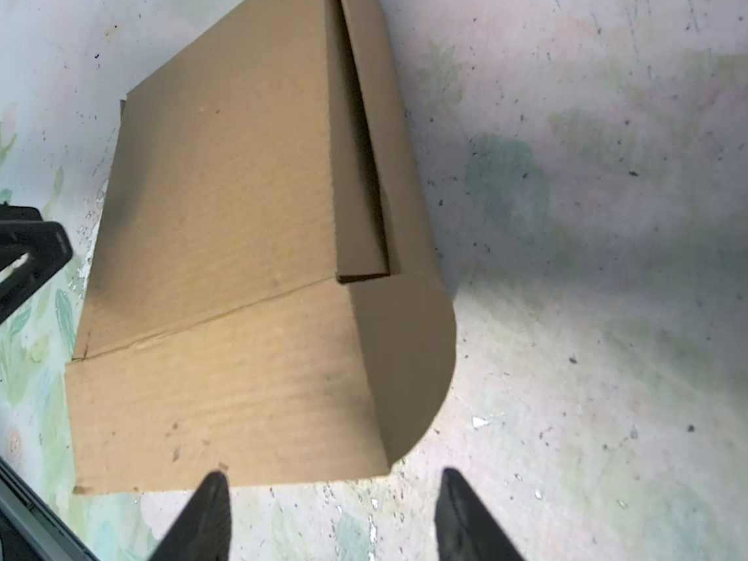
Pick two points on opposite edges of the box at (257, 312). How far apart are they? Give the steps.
Physical size ~ 19.7 cm
Edges: (234, 9), (270, 484)
Size in pixels = sqrt((270 - 234)**2 + (484 - 9)**2) = 476 px
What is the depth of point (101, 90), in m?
0.385
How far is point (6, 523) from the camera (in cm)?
39.5
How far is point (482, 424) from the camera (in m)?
0.189
